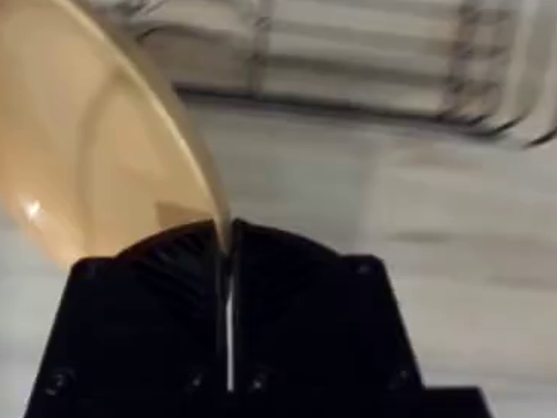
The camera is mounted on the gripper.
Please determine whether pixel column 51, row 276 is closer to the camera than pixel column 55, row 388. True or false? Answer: false
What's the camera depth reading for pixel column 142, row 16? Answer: roughly 435 mm
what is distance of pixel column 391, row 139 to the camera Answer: roughly 481 mm
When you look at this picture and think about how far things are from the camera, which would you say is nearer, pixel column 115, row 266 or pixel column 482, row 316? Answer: pixel column 115, row 266
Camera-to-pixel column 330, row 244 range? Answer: roughly 488 mm
